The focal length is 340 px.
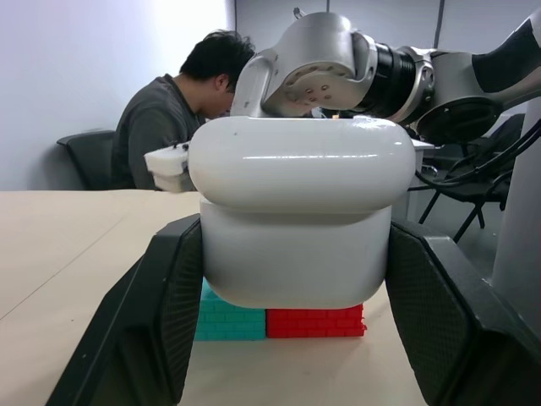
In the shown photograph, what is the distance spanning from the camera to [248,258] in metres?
0.086

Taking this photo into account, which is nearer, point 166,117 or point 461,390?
point 461,390

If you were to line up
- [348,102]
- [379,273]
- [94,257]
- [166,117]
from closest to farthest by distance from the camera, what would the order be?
1. [379,273]
2. [348,102]
3. [94,257]
4. [166,117]

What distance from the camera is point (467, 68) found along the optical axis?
0.270m

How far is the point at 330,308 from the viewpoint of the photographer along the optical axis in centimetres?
9.0

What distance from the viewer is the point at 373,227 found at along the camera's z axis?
3.28 inches

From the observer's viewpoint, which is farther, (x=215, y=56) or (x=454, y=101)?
(x=215, y=56)

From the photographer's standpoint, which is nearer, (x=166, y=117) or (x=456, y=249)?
(x=456, y=249)

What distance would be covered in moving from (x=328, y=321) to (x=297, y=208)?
0.238m

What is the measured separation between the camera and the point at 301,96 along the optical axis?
0.247 m

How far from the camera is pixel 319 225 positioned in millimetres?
83

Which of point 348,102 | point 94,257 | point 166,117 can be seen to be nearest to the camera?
point 348,102

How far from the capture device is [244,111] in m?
0.249

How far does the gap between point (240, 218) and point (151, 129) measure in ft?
2.910

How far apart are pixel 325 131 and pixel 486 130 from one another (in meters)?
0.285

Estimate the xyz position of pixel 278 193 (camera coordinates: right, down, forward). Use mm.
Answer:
(2, -3, 77)

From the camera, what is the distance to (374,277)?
0.288 feet

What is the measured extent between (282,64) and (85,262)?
35.6 centimetres

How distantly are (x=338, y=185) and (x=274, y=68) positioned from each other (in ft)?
0.647

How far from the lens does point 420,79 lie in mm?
264

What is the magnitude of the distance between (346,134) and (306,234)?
2.7cm

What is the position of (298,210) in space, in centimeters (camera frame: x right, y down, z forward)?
(0.7, 0.1, 8.0)

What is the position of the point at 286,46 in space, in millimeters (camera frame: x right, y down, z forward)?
(13, -117, 238)
